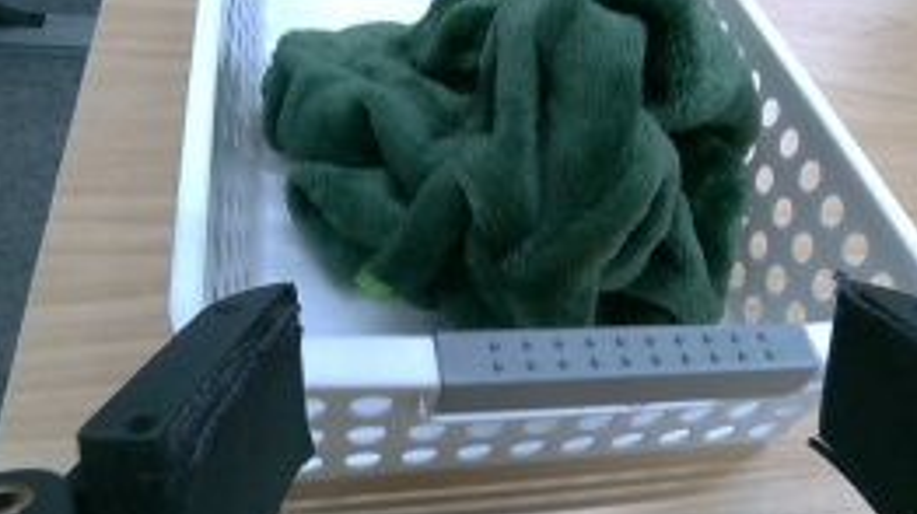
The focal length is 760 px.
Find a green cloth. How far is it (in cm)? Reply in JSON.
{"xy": [516, 138], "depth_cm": 17.9}
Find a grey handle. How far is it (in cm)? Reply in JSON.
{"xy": [582, 365], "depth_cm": 14.5}
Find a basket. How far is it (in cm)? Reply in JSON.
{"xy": [428, 400], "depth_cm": 14.2}
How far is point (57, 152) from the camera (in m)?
1.04
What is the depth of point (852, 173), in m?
0.20
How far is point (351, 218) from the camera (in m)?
0.21
